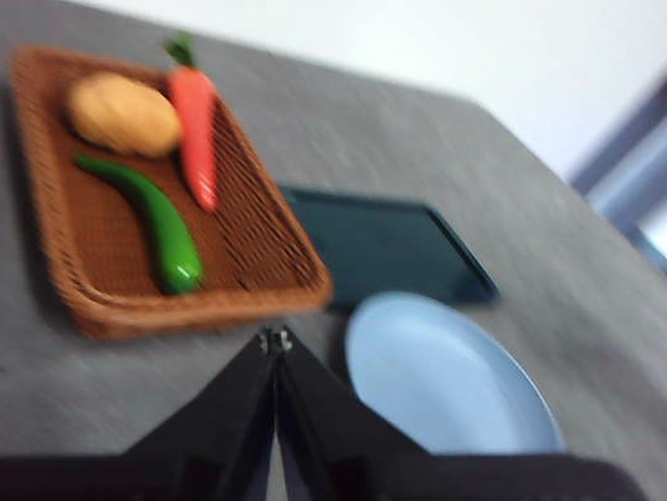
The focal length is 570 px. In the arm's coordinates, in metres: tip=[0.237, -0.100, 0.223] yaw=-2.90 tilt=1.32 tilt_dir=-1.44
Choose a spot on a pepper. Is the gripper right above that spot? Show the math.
Pepper: pixel (169, 230)
Spot straight below the gripper: below the image
Offset right in the image: about -0.012 m
Offset up in the image: about 0.241 m
Image right, in the arm's axes = (cos(yaw), sin(yaw)) = (cos(-2.90), sin(-2.90)) = (-0.971, -0.239)
Image up, in the arm's axes = (-sin(yaw), cos(yaw)) = (0.239, -0.971)
Move = offset right * image right + offset up * image up = -0.012 * (-0.971, -0.239) + 0.241 * (0.239, -0.971) = (0.069, -0.231) m
New position = tip + move = (0.237, -0.100) + (0.069, -0.231) = (0.306, -0.331) m
Distance to move = sqrt(0.069^2 + (-0.231)^2) = 0.241 m
Lined up (within 0.02 m)? 0.241 >= 0.02, so no
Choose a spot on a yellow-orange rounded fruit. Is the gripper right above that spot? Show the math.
Yellow-orange rounded fruit: pixel (124, 113)
Spot straight below the gripper: below the image
Offset right in the image: about -0.072 m
Offset up in the image: about 0.341 m
Image right, in the arm's axes = (cos(yaw), sin(yaw)) = (cos(-2.90), sin(-2.90)) = (-0.971, -0.239)
Image up, in the arm's axes = (-sin(yaw), cos(yaw)) = (0.239, -0.971)
Move = offset right * image right + offset up * image up = -0.072 * (-0.971, -0.239) + 0.341 * (0.239, -0.971) = (0.151, -0.314) m
New position = tip + move = (0.237, -0.100) + (0.151, -0.314) = (0.388, -0.414) m
Distance to move = sqrt(0.151^2 + (-0.314)^2) = 0.348 m
Lined up (within 0.02 m)? 0.348 >= 0.02, so no
